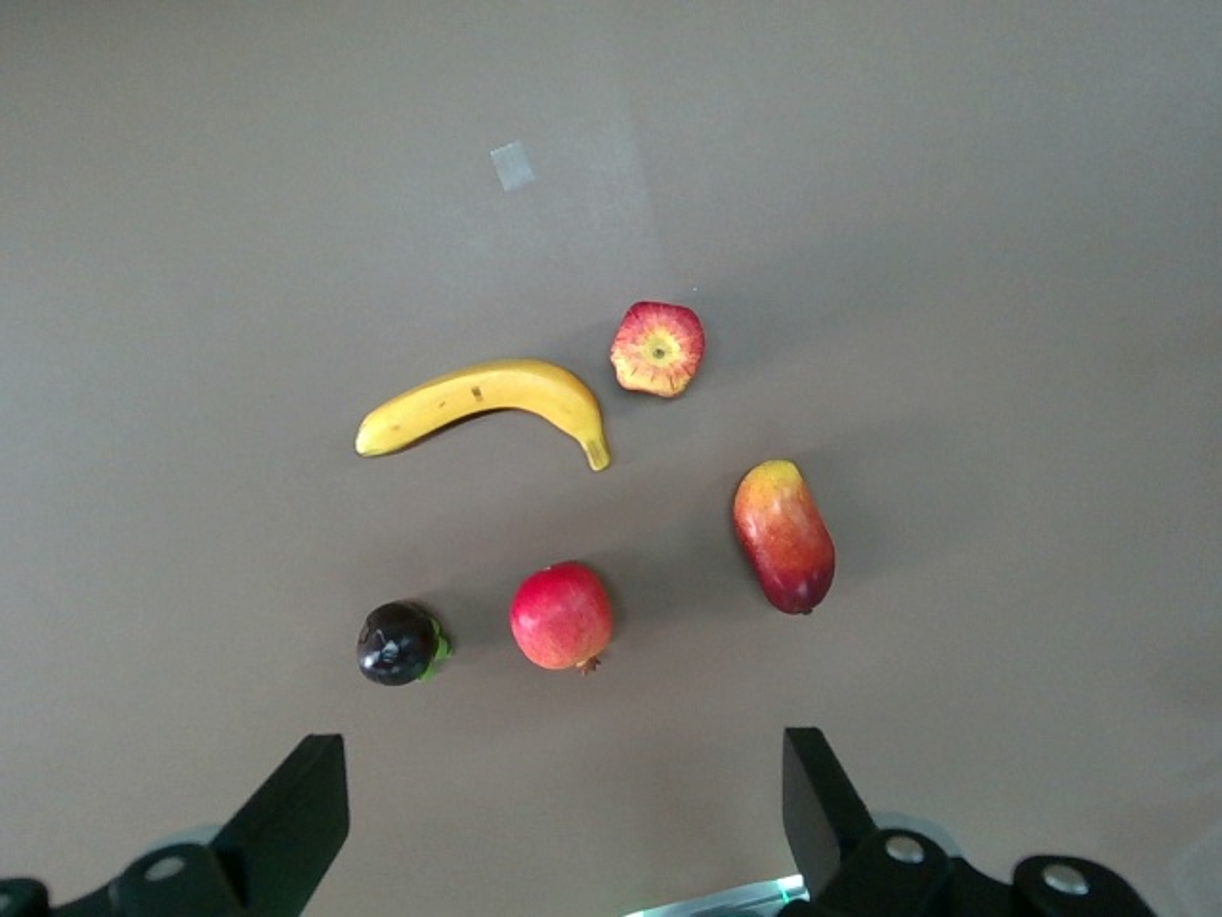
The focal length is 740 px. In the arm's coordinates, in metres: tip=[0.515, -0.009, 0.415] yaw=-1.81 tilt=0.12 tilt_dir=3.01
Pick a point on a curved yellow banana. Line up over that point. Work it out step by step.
Curved yellow banana: pixel (487, 402)
Spot straight below the gripper: (596, 440)
Error right in the image ≈ -0.079 m
Error up in the image ≈ 0.030 m
Image right, in the arm's axes = (cos(yaw), sin(yaw)) = (cos(-1.81), sin(-1.81)) = (-0.237, -0.972)
Image up, in the arm's axes = (-sin(yaw), cos(yaw)) = (0.972, -0.237)
Move = error right * image right + error up * image up = -0.079 * (-0.237, -0.972) + 0.030 * (0.972, -0.237) = (0.048, 0.070) m
Goal = tip + move = (0.515, -0.009) + (0.048, 0.070) = (0.563, 0.061) m
Length of the move = sqrt(0.048^2 + 0.070^2) = 0.085 m
Lined up before the move (within 0.02 m)? 0.085 >= 0.02, so no
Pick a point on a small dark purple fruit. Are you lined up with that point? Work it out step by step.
Small dark purple fruit: pixel (400, 640)
Spot straight below the gripper: (596, 440)
Error right in the image ≈ -0.149 m
Error up in the image ≈ -0.143 m
Image right, in the arm's axes = (cos(yaw), sin(yaw)) = (cos(-1.81), sin(-1.81)) = (-0.237, -0.972)
Image up, in the arm's axes = (-sin(yaw), cos(yaw)) = (0.972, -0.237)
Move = error right * image right + error up * image up = -0.149 * (-0.237, -0.972) + (-0.143) * (0.972, -0.237) = (-0.104, 0.179) m
Goal = tip + move = (0.515, -0.009) + (-0.104, 0.179) = (0.411, 0.170) m
Length of the move = sqrt((-0.104)^2 + 0.179^2) = 0.207 m
Lined up (within 0.02 m)? 0.207 >= 0.02, so no
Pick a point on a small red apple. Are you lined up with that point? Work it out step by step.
Small red apple: pixel (657, 348)
Spot straight below the gripper: (596, 440)
Error right in the image ≈ 0.044 m
Error up in the image ≈ 0.068 m
Image right, in the arm's axes = (cos(yaw), sin(yaw)) = (cos(-1.81), sin(-1.81)) = (-0.237, -0.972)
Image up, in the arm's axes = (-sin(yaw), cos(yaw)) = (0.972, -0.237)
Move = error right * image right + error up * image up = 0.044 * (-0.237, -0.972) + 0.068 * (0.972, -0.237) = (0.056, -0.059) m
Goal = tip + move = (0.515, -0.009) + (0.056, -0.059) = (0.571, -0.068) m
Length of the move = sqrt(0.056^2 + (-0.059)^2) = 0.081 m
Lined up (within 0.02 m)? 0.081 >= 0.02, so no
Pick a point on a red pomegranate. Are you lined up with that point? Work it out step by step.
Red pomegranate: pixel (562, 616)
Spot straight below the gripper: (596, 440)
Error right in the image ≈ -0.026 m
Error up in the image ≈ -0.121 m
Image right, in the arm's axes = (cos(yaw), sin(yaw)) = (cos(-1.81), sin(-1.81)) = (-0.237, -0.972)
Image up, in the arm's axes = (-sin(yaw), cos(yaw)) = (0.972, -0.237)
Move = error right * image right + error up * image up = -0.026 * (-0.237, -0.972) + (-0.121) * (0.972, -0.237) = (-0.111, 0.054) m
Goal = tip + move = (0.515, -0.009) + (-0.111, 0.054) = (0.404, 0.045) m
Length of the move = sqrt((-0.111)^2 + 0.054^2) = 0.123 m
Lined up (within 0.02 m)? 0.123 >= 0.02, so no
